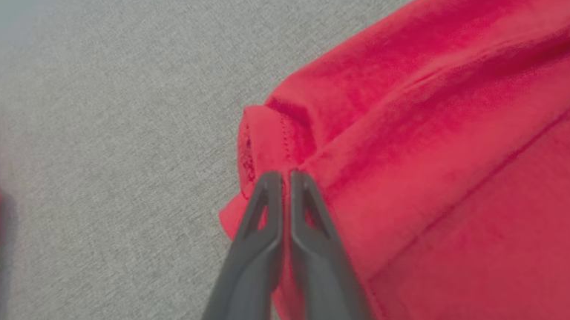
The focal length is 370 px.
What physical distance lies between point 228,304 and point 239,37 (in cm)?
15.3

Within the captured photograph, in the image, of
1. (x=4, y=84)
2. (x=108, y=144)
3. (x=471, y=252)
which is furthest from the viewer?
(x=4, y=84)

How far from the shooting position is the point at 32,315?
16.7 centimetres

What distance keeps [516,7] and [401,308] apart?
11.7 cm

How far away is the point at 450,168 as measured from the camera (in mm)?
121

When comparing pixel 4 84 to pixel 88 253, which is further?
pixel 4 84

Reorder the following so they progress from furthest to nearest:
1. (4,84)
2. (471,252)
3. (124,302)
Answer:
(4,84) → (124,302) → (471,252)

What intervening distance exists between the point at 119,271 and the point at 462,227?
137 mm

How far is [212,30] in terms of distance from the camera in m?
0.198

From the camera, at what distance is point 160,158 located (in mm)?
176

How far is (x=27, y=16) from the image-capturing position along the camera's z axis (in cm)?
30.0

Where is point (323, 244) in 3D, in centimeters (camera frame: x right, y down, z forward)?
(0.8, 1.7, 7.8)

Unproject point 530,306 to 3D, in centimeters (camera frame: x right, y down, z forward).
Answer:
(7.3, 4.4, 10.9)

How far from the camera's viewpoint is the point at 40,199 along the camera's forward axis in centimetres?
19.2

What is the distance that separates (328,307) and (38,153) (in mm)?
204

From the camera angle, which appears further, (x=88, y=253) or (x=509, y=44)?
(x=88, y=253)

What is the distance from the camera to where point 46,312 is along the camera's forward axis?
0.165 meters

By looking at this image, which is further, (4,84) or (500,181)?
(4,84)

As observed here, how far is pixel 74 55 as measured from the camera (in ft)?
0.777

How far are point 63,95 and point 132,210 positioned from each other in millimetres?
104

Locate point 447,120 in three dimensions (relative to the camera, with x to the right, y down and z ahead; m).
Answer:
(0.056, -0.014, 0.126)

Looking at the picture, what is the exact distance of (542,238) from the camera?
0.371 ft

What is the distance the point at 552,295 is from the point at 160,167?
0.156 m
